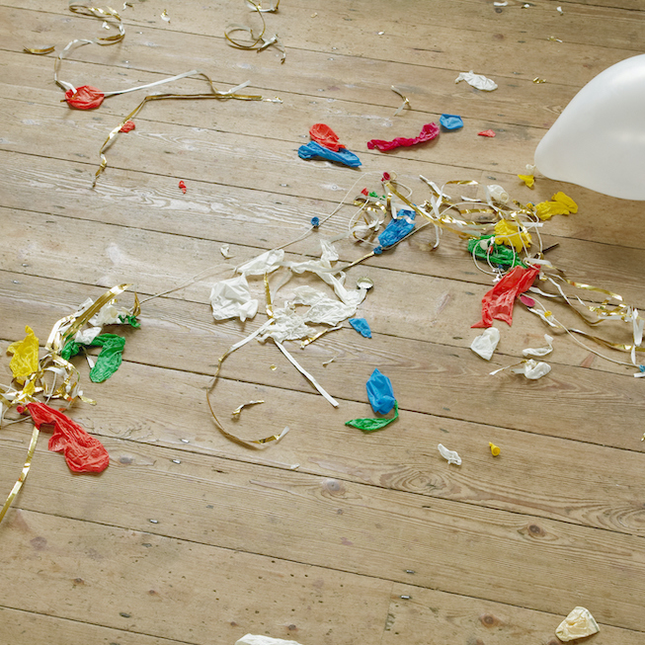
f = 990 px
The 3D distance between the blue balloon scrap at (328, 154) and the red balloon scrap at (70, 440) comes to 0.61 metres.
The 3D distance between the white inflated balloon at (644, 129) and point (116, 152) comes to 0.81 metres.
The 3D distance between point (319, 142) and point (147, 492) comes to 0.65 metres.
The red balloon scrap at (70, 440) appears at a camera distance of 1.29 metres.
